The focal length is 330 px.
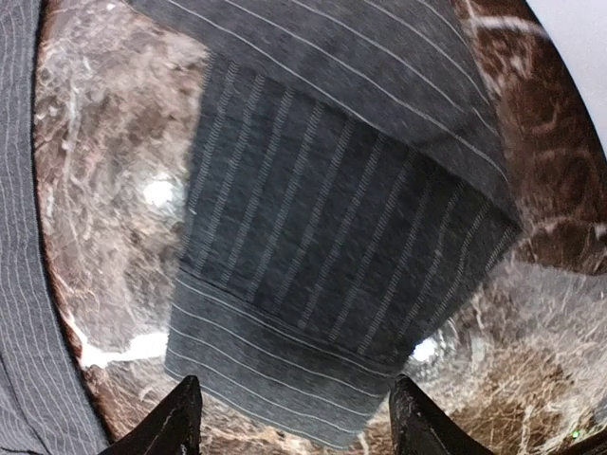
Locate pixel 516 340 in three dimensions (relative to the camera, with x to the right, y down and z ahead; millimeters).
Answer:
(93, 47, 109)

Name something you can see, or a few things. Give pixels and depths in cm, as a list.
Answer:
- sleeve cuff (275, 358): 12.1 cm

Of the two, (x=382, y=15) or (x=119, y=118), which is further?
(x=119, y=118)

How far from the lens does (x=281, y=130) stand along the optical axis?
0.11 m

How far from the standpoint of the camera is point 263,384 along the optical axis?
12.3 centimetres

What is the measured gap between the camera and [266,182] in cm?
11.4

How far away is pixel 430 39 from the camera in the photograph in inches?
3.78

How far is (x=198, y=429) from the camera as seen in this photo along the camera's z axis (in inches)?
3.38

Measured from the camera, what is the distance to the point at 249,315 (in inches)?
4.73

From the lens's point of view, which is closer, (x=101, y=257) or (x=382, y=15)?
(x=382, y=15)

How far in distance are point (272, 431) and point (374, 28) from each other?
0.17m

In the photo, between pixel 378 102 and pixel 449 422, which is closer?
pixel 449 422

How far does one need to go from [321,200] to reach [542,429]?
0.542 ft

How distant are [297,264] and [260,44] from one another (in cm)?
8.3

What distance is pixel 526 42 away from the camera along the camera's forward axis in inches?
3.67

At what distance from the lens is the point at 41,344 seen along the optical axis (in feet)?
0.46

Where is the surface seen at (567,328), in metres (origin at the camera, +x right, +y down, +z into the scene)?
(0.122, 0.045, 0.105)

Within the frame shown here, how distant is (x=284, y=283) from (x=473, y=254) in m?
0.07
